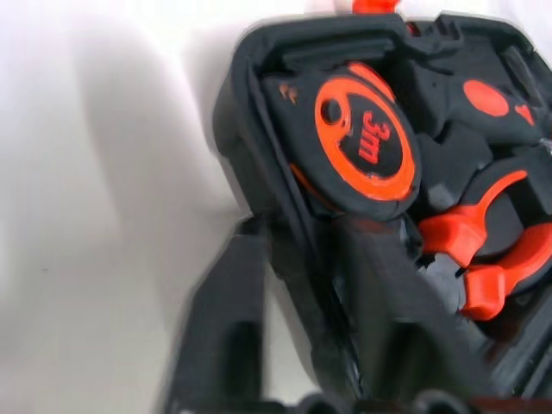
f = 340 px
The camera is separated from pixel (338,35) by 12.1 cm.
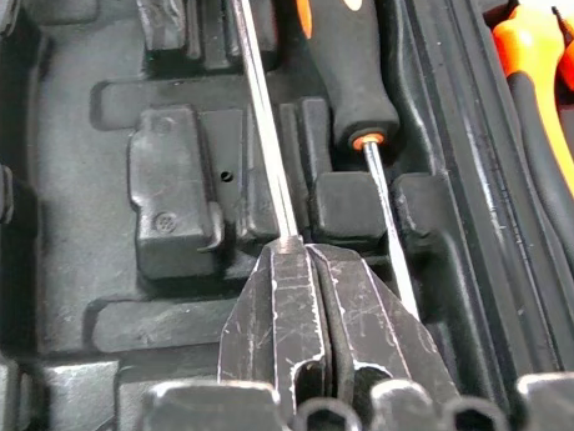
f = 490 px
The camera is separated from pixel (140,95) by 16.1 cm.
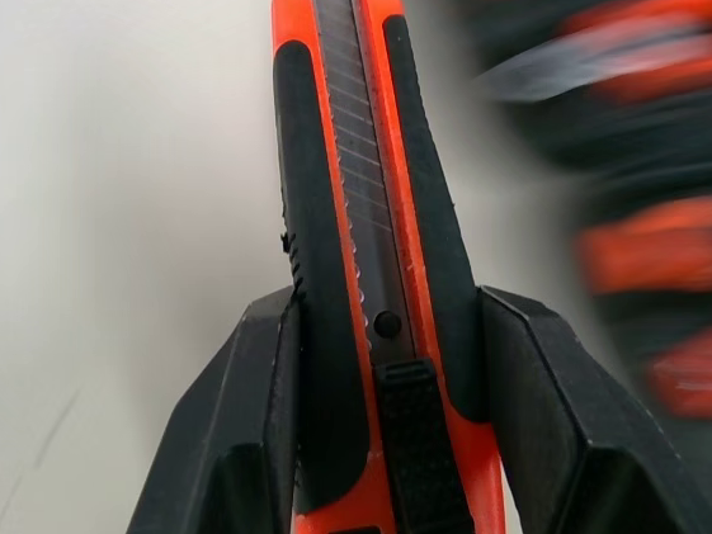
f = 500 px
The camera is separated from pixel (112,401) by 12.9 cm.
